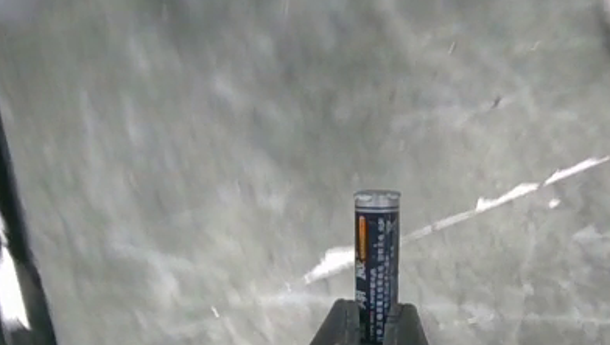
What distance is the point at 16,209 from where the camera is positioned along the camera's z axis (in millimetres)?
290

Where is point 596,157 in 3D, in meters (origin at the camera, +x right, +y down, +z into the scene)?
(0.102, -0.006, 0.226)

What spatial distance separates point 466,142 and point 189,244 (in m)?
0.111

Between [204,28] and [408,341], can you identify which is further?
[204,28]

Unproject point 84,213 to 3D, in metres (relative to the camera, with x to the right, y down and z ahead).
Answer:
(-0.085, 0.017, 0.280)

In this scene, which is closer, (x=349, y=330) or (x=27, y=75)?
(x=349, y=330)

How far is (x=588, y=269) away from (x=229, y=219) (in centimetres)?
13.3

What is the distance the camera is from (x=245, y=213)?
0.260 meters

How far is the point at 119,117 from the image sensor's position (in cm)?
28.6

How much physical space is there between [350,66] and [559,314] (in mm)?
120

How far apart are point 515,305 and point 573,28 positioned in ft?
0.338

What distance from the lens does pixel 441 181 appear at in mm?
241

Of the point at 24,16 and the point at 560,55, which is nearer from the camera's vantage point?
the point at 24,16

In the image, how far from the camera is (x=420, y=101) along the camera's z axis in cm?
25.0

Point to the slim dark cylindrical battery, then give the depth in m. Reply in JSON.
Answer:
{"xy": [377, 258], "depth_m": 0.137}

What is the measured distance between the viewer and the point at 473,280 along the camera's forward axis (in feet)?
0.750

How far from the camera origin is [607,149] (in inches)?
8.88

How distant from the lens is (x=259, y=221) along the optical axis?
25.8cm
